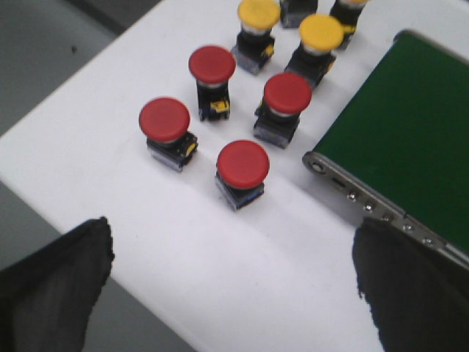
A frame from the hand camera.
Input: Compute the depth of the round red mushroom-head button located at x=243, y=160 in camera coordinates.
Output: 26.1 centimetres
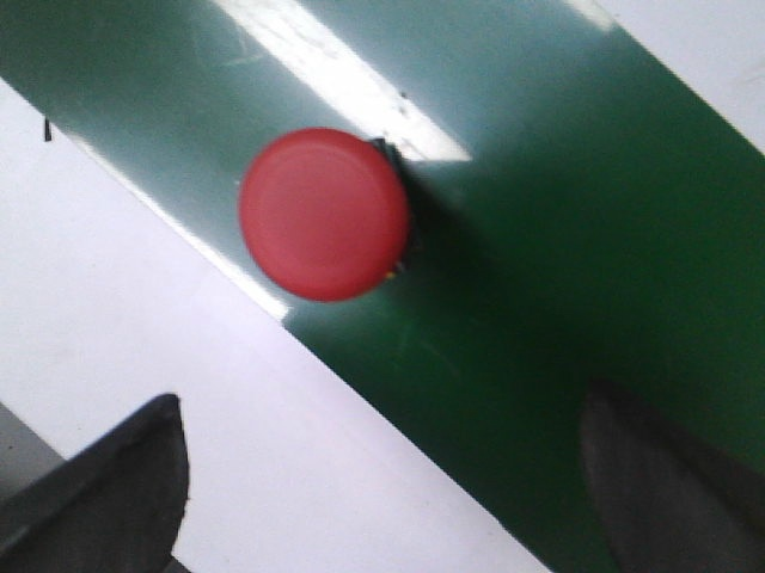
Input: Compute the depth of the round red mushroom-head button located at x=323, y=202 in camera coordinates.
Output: 13.5 centimetres
